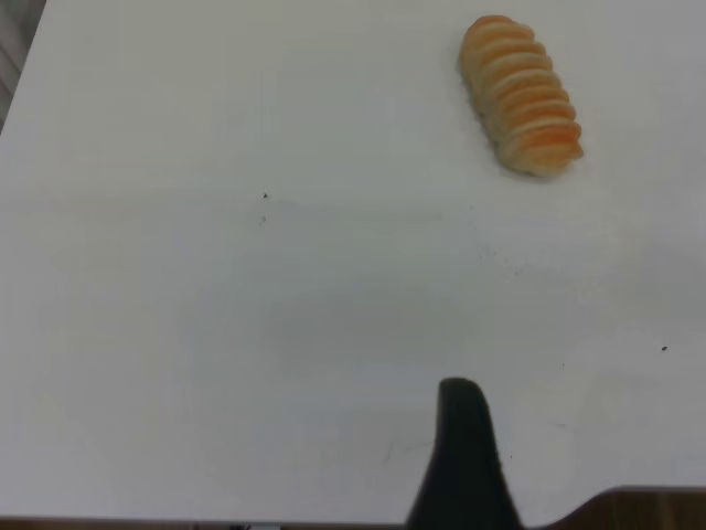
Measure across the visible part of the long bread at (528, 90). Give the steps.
Actual size ≈ 6.3 cm
Edge pixels: (478, 115), (557, 77)
Apparent size = √((557 - 478)² + (115 - 77)²) = 88 px
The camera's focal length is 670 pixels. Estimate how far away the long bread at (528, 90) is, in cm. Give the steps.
Depth = focal length · actual size / apparent size = 670 · 6.3 / 88 = 48.0 cm
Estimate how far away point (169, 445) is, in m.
0.418
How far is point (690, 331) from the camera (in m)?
0.454
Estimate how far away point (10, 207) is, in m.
0.494
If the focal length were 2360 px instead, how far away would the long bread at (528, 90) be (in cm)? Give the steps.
Depth = focal length · actual size / apparent size = 2360 · 6.3 / 88 = 169.0 cm
